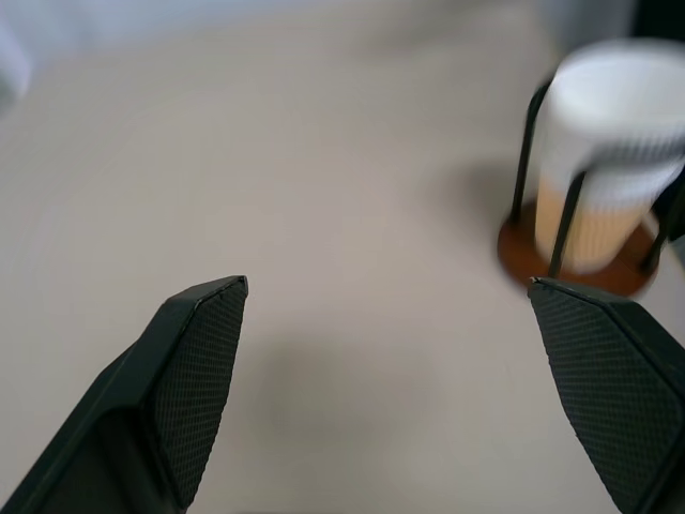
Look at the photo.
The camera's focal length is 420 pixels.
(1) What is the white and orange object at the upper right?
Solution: It looks like a stack of paper cups.
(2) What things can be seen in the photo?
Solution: Cups, a holder, a pale tabletop and two gripper fingers.
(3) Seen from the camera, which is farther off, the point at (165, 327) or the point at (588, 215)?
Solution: the point at (588, 215)
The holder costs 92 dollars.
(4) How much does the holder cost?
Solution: 92 dollars
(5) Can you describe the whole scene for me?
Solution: A pale beige tabletop fills most of the view and is largely empty. At the upper right, white and orange cups sit in a holder with black posts and a round brown base. Two dark gripper fingers reach in from the lower left and lower right.
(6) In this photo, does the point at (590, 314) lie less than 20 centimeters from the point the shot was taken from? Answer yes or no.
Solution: yes
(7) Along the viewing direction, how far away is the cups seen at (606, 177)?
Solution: ~20.5 centimeters
